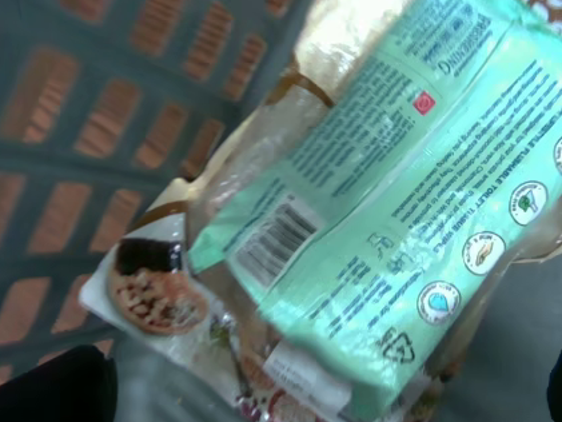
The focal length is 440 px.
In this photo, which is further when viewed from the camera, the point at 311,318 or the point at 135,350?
the point at 135,350

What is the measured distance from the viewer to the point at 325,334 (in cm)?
12.9

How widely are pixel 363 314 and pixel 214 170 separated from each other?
3.16 inches

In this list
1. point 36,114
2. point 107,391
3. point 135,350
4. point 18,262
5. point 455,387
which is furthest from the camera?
point 135,350

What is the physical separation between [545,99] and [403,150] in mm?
44

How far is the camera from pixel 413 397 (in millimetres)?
141

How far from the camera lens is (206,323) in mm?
176

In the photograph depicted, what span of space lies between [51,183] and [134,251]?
0.160 ft

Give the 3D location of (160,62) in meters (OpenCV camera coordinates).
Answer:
(-0.037, -0.047, 0.141)

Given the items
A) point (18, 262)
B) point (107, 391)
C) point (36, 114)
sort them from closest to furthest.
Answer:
point (107, 391)
point (36, 114)
point (18, 262)

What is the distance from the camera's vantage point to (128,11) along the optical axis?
12.4 cm

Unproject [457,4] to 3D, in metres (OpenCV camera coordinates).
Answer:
(0.051, -0.060, 0.123)

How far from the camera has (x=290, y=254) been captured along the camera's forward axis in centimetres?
12.7

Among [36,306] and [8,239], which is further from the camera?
[36,306]

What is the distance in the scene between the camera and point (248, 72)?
171 millimetres

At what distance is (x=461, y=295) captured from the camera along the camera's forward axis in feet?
0.394

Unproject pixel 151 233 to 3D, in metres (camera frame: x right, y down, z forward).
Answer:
(-0.051, 0.009, 0.178)

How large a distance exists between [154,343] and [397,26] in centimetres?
14.7

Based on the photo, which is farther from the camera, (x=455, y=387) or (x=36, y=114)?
(x=455, y=387)

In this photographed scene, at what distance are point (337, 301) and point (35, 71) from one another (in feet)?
0.327

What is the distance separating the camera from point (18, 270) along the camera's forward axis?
14.2 cm

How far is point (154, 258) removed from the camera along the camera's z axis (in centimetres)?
18.0

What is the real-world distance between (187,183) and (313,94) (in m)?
0.063
